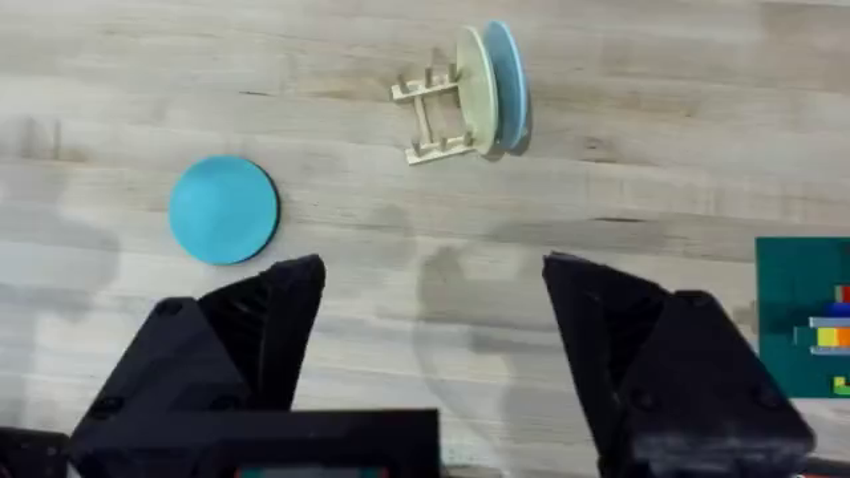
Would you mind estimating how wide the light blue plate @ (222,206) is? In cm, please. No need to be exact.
12
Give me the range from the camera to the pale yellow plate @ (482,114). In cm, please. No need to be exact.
44
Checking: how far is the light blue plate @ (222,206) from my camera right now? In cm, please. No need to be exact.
51
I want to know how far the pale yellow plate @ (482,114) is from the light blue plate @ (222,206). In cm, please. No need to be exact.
29
